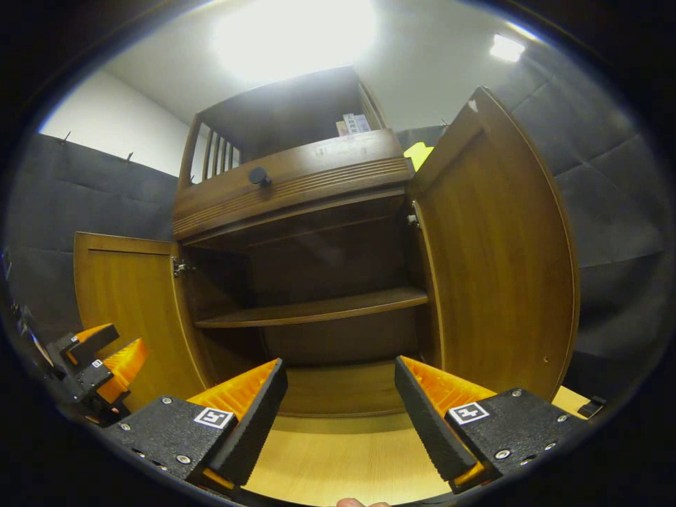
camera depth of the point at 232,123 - 64 centimeters
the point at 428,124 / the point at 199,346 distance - 158 centimeters
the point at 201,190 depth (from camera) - 41 centimeters
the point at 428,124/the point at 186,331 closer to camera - the point at 186,331
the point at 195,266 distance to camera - 43 centimeters
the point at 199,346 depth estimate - 37 centimeters
